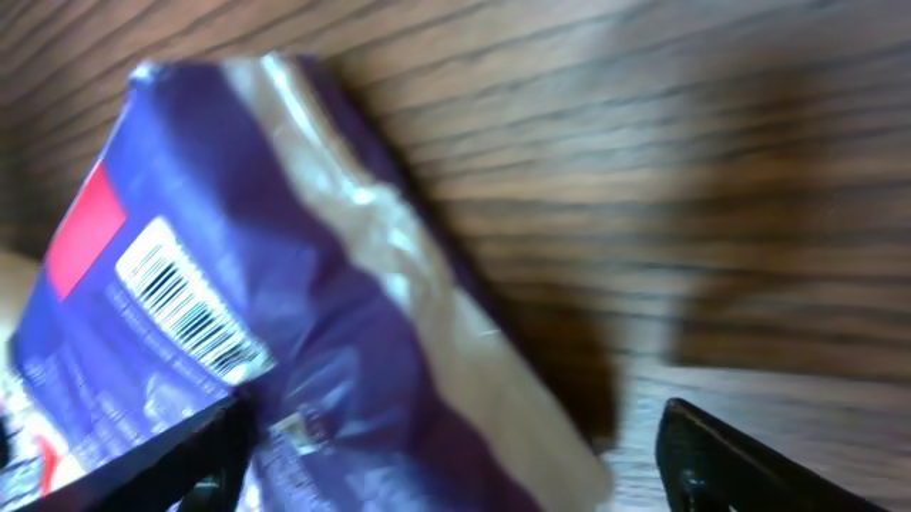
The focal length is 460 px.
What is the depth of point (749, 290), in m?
0.095
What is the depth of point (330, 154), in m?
0.097
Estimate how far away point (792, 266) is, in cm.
9.0
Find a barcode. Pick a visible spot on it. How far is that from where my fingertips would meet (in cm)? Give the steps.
Where the fingertips would meet: at (450, 423), depth ≈ 9.5 cm
Barcode: at (190, 315), depth ≈ 9.0 cm
Ahead = object depth - fingertip depth = 9.0 - 9.5 = -0.5 cm
Right of the fingertips ≈ -5.1 cm
Down from the fingertips ≈ -2.3 cm
Distance = √(ahead² + right² + down²) = √((-0.5)² + (-5.1)² + (-2.3)²) = 5.6 cm
